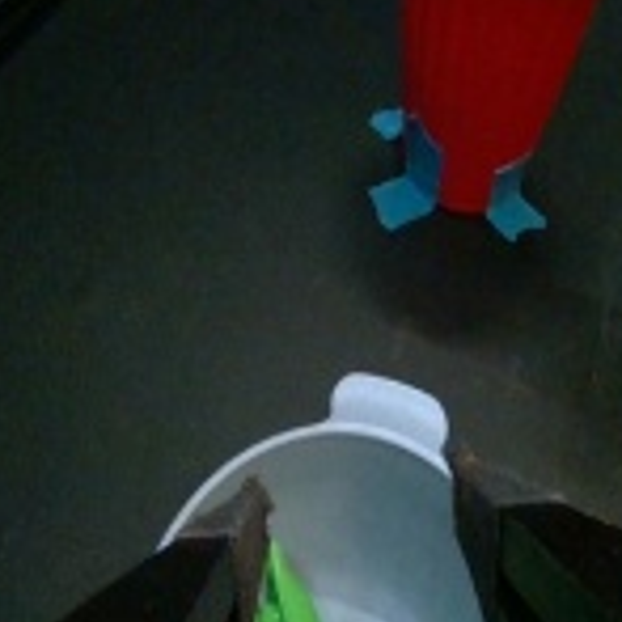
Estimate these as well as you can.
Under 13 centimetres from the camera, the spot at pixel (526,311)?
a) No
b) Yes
a
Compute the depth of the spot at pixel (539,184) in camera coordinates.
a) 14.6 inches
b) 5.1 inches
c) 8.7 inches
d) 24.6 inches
a
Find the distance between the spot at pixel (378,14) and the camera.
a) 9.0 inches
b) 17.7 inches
b
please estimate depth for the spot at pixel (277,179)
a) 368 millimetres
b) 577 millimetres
a
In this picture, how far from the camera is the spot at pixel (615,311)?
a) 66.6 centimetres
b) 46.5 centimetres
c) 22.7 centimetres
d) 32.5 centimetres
d
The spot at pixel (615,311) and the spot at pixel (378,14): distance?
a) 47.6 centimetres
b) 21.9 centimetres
b
